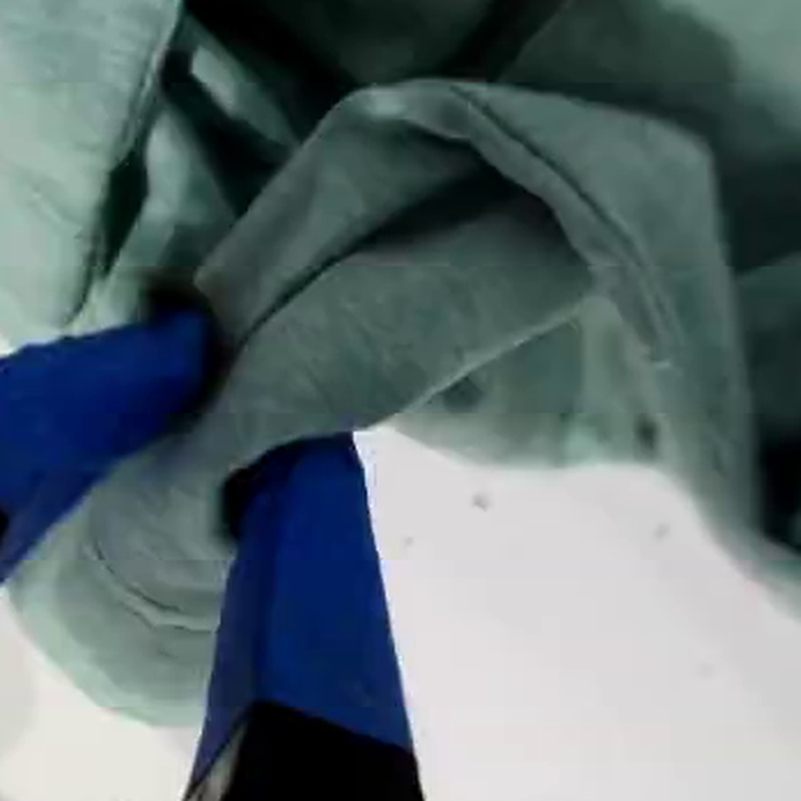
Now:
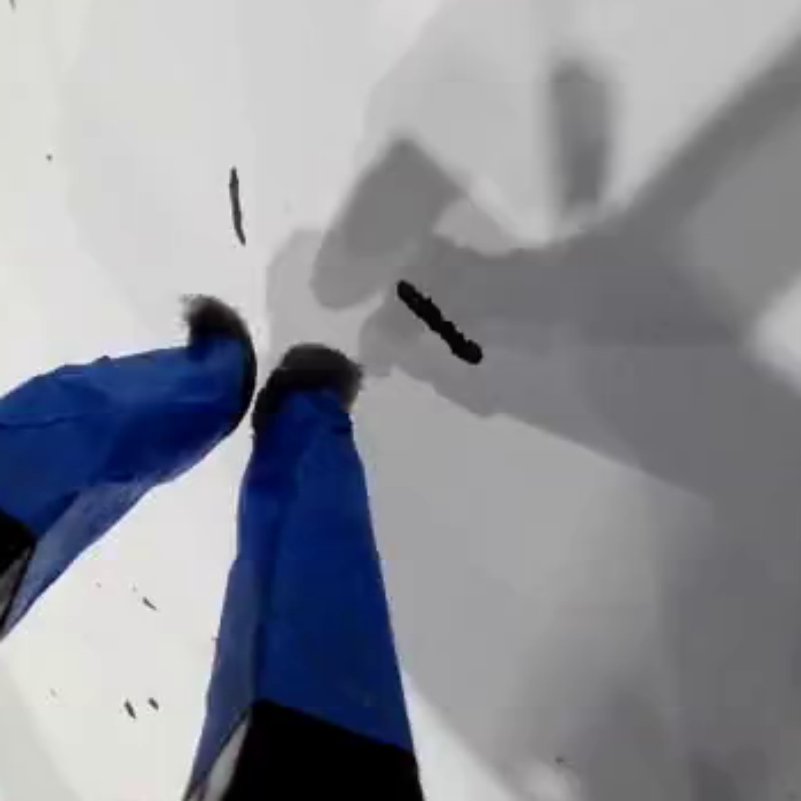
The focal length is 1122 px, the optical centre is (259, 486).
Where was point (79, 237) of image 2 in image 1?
[725, 739]
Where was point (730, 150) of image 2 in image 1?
out of view
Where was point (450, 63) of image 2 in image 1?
out of view
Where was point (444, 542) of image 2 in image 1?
out of view
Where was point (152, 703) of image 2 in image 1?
out of view
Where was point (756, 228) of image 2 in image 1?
out of view
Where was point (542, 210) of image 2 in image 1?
out of view
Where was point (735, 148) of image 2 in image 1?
out of view
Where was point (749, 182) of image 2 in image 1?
out of view
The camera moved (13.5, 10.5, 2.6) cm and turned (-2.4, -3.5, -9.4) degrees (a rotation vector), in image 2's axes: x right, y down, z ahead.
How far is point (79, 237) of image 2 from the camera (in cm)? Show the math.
In image 1: (725, 739)
Lens distortion: small
Corrected for the turn = (725, 739) rotated by (2.4, 3.5, 9.4) degrees = (757, 776)
Shift in x = 757 - 79 = 678 px
Pixels from centre = 757 - 259 = 498 px
Depth = (focal length * move right - pixels from centre * move ahead) / shift = (1122 * 13.5 - 498 * 2.6) / 678 = (15147 - 1294.8) / 678 = 13852.2 / 678 = 20.4 cm
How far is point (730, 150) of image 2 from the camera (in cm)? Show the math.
In image 1: out of view, so can't triangulate
Estimated depth ~ 12.0 cm
